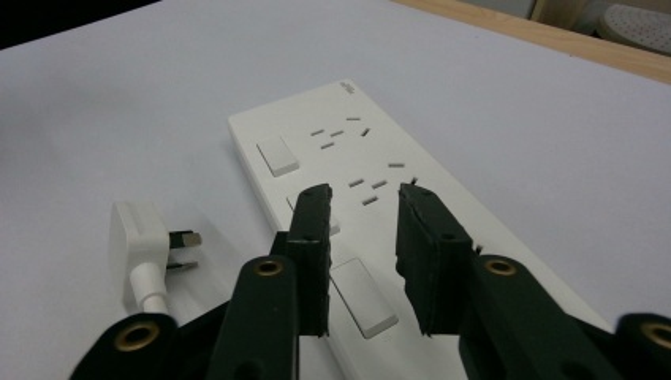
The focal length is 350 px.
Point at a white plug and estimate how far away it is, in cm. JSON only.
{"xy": [143, 241], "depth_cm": 13.5}
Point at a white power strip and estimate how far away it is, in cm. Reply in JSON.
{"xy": [320, 138], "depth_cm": 18.8}
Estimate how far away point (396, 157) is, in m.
0.17
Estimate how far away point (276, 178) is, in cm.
17.0
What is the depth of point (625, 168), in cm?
19.6
